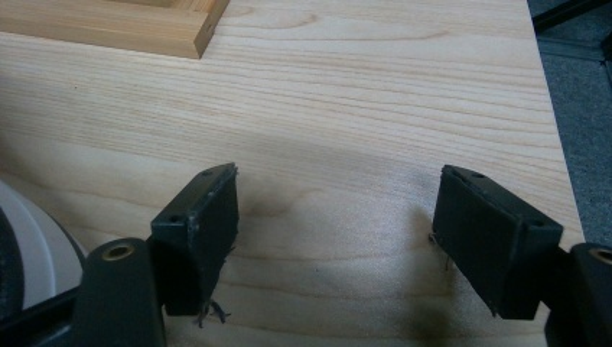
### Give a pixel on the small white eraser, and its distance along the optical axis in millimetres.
This photo doesn't show any small white eraser.

